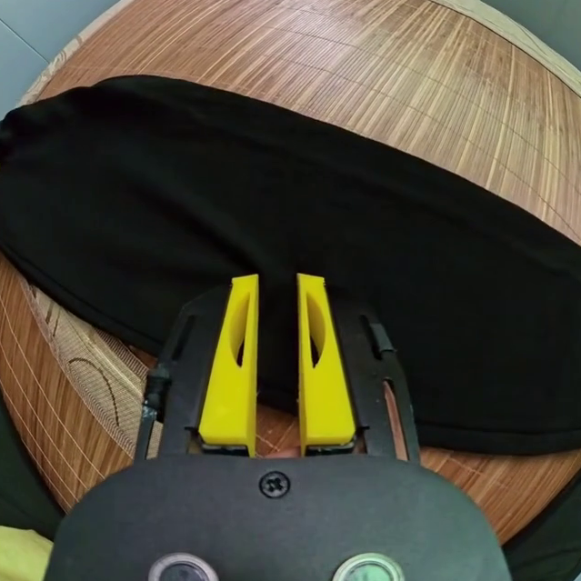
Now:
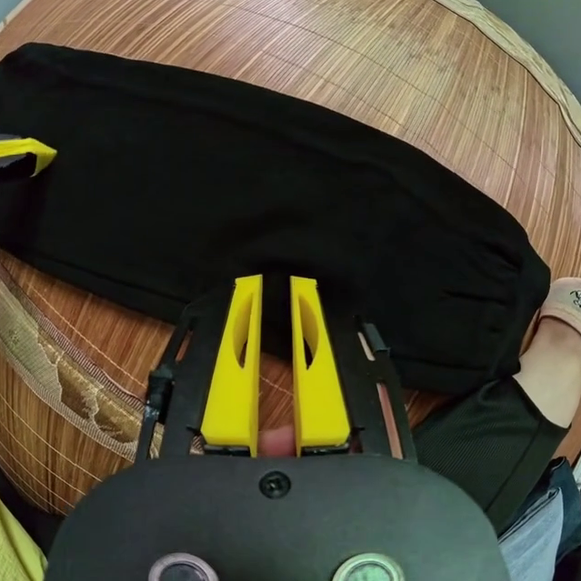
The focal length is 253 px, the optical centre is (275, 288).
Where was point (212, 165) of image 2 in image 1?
[495, 307]
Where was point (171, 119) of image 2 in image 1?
[449, 240]
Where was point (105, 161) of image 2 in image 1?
[376, 283]
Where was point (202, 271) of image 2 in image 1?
[483, 414]
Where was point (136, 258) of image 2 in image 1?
[424, 408]
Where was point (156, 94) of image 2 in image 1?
[420, 197]
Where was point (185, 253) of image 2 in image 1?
[472, 399]
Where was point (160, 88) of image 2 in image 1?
[421, 189]
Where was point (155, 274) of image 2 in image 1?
[443, 421]
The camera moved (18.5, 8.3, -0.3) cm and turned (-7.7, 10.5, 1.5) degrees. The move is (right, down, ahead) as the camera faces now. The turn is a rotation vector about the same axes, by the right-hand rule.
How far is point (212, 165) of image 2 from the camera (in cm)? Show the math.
Match in image 1: (495, 307)
Lens distortion: too large to triangulate
Depth ≈ 18.0 cm
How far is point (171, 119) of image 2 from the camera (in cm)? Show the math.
Match in image 1: (449, 240)
Lens distortion: too large to triangulate
Depth ≈ 17.8 cm
